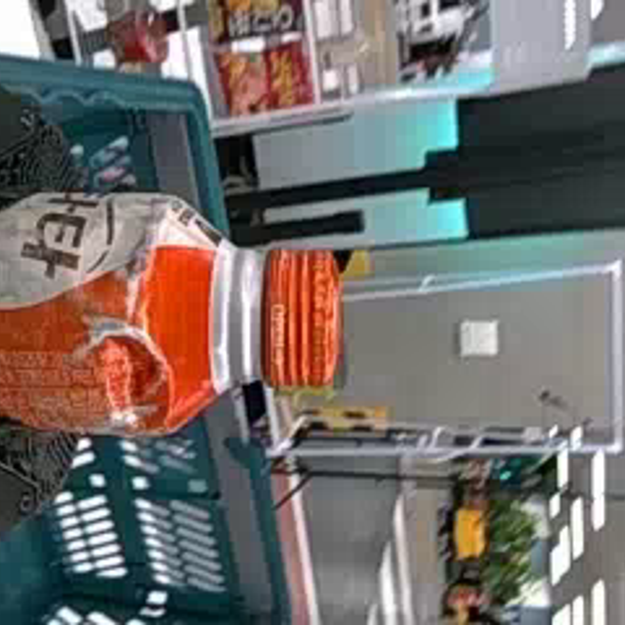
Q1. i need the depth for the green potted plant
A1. About 711.2 centimeters

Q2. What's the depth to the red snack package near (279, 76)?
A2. About 135.6 centimeters

